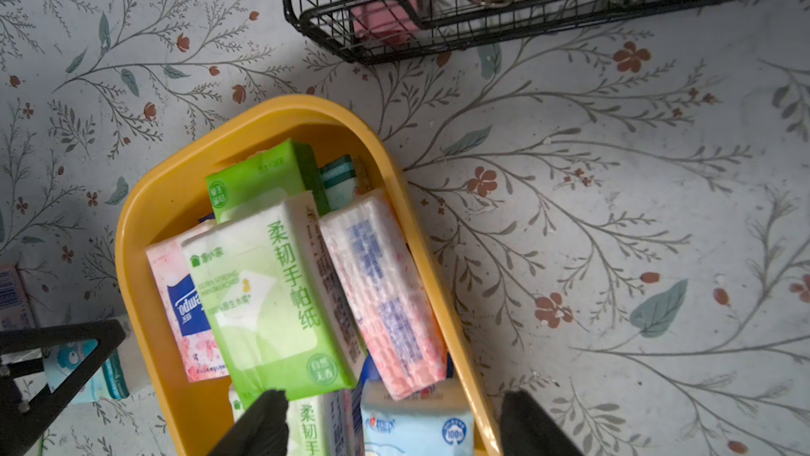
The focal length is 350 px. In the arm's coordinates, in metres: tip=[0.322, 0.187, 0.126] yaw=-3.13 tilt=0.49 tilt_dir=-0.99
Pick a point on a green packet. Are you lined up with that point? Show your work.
Green packet: at (261, 267)
Spot straight below the gripper: (433, 336)
Error right in the picture: about -0.071 m
Error up in the picture: about 0.025 m
Picture right, in the arm's axes = (cos(yaw), sin(yaw)) = (cos(-3.13), sin(-3.13)) = (-1.000, -0.012)
Picture up, in the arm's axes = (-sin(yaw), cos(yaw)) = (0.012, -1.000)
Move = error right * picture right + error up * picture up = -0.071 * (-1.000, -0.012) + 0.025 * (0.012, -1.000) = (0.071, -0.024) m
New position = tip + move = (0.322, 0.187) + (0.071, -0.024) = (0.393, 0.163) m
Length of the move = sqrt(0.071^2 + (-0.024)^2) = 0.075 m
Lined up (within 0.02 m)? 0.075 >= 0.02, so no
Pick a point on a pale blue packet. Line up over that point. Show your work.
Pale blue packet: at (419, 431)
Spot straight below the gripper: (433, 336)
Error right in the picture: about -0.009 m
Error up in the picture: about -0.046 m
Picture right, in the arm's axes = (cos(yaw), sin(yaw)) = (cos(-3.13), sin(-3.13)) = (-1.000, -0.012)
Picture up, in the arm's axes = (-sin(yaw), cos(yaw)) = (0.012, -1.000)
Move = error right * picture right + error up * picture up = -0.009 * (-1.000, -0.012) + (-0.046) * (0.012, -1.000) = (0.008, 0.046) m
New position = tip + move = (0.322, 0.187) + (0.008, 0.046) = (0.330, 0.233) m
Length of the move = sqrt(0.008^2 + 0.046^2) = 0.047 m
Lined up before the move (within 0.02 m)? 0.047 >= 0.02, so no
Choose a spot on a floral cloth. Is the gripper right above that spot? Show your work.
Floral cloth: at (663, 188)
Spot straight below the gripper: (433, 336)
Error right in the picture: about 0.104 m
Error up in the picture: about 0.056 m
Picture right, in the arm's axes = (cos(yaw), sin(yaw)) = (cos(-3.13), sin(-3.13)) = (-1.000, -0.012)
Picture up, in the arm's axes = (-sin(yaw), cos(yaw)) = (0.012, -1.000)
Move = error right * picture right + error up * picture up = 0.104 * (-1.000, -0.012) + 0.056 * (0.012, -1.000) = (-0.103, -0.057) m
New position = tip + move = (0.322, 0.187) + (-0.103, -0.057) = (0.219, 0.130) m
Length of the move = sqrt((-0.103)^2 + (-0.057)^2) = 0.118 m
Lined up (within 0.02 m)? 0.118 >= 0.02, so no
